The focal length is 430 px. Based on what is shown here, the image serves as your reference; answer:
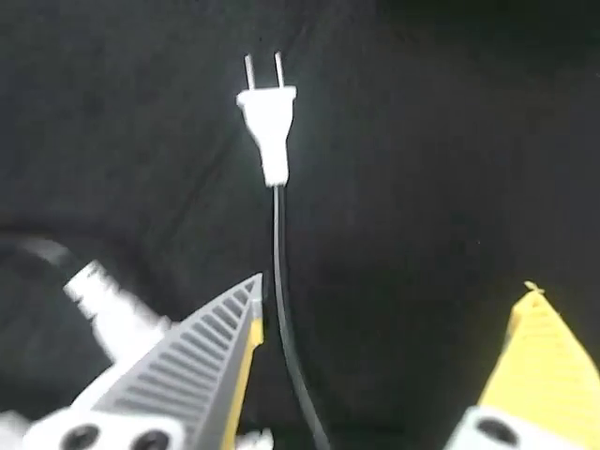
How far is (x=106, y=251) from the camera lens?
16.4 centimetres

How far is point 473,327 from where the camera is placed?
0.20 m

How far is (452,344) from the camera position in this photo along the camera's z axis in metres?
0.20

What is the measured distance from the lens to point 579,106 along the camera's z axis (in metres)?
0.21

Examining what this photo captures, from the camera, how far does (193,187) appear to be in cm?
17.2

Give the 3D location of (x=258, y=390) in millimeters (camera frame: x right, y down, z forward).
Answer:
(-13, 70, 176)

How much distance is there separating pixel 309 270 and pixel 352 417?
67 millimetres

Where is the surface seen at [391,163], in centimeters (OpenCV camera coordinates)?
(4.5, -2.5, 19.1)

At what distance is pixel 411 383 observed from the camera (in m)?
0.19

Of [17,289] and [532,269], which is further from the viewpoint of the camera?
[532,269]

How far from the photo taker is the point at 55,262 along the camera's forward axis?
160 mm

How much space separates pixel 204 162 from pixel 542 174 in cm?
16.1

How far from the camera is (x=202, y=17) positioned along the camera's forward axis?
17.4 centimetres

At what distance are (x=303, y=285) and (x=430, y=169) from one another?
0.259 feet

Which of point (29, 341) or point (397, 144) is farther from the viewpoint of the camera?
point (397, 144)

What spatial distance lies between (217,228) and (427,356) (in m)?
0.11

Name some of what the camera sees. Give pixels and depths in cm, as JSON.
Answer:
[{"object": "plug", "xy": [267, 116], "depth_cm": 17.5}, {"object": "blurred white connector", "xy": [104, 300], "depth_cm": 14.7}]

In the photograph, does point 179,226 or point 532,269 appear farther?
point 532,269
